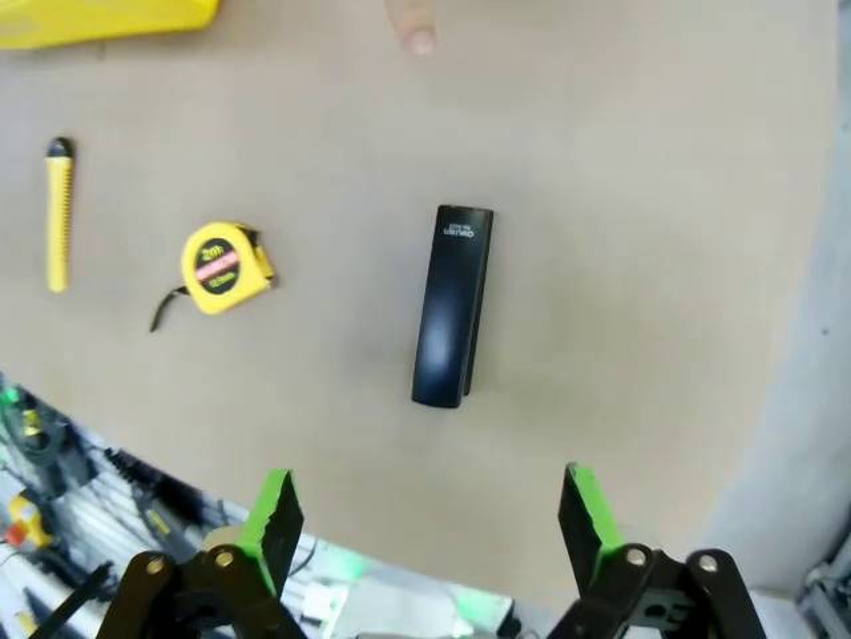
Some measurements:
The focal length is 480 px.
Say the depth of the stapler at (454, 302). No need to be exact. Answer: 260 millimetres
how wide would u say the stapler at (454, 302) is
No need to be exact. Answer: 33 millimetres
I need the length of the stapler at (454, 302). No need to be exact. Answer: 110 millimetres
